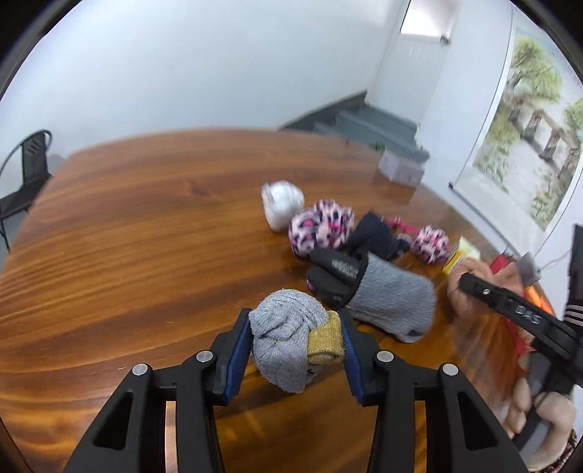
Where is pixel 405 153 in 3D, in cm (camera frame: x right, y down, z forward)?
(76.5, -71.0, 130.4)

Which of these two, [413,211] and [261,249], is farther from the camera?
[413,211]

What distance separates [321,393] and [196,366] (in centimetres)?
10.3

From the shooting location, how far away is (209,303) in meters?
0.17

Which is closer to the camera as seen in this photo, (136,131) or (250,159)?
(250,159)

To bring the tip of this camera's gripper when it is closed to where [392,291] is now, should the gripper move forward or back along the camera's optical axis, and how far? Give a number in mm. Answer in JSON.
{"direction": "forward", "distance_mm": 24}

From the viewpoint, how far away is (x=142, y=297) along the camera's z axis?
5.86 inches

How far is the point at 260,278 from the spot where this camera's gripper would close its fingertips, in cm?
7.3

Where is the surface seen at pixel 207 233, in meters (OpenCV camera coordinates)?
(-0.090, -0.023, 0.219)

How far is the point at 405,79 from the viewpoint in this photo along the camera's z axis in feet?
4.25

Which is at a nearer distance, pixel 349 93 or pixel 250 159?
pixel 250 159

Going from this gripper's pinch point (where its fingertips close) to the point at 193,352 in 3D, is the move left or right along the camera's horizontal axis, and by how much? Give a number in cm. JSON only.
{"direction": "left", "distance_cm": 6.9}

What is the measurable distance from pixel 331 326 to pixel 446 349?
174mm

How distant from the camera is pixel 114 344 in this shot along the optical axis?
4.48 inches

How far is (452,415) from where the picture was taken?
0.130 feet

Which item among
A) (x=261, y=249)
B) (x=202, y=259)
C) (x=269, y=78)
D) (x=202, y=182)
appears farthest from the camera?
(x=269, y=78)

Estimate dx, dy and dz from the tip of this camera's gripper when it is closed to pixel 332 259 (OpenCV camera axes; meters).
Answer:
(0.028, -0.032, 0.036)

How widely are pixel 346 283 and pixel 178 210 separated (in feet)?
0.67

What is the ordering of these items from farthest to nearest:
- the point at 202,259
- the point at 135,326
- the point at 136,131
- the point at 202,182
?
the point at 136,131 → the point at 202,182 → the point at 202,259 → the point at 135,326

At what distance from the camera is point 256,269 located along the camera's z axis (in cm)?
20.2

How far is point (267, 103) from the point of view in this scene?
1472mm

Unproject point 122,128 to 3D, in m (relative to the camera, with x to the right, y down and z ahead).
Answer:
(-1.247, -0.928, 1.064)

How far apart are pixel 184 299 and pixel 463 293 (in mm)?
251

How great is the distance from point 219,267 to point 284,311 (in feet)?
0.37

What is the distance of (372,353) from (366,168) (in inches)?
21.21

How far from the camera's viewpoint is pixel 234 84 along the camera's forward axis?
4.092ft

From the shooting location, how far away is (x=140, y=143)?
0.36 meters
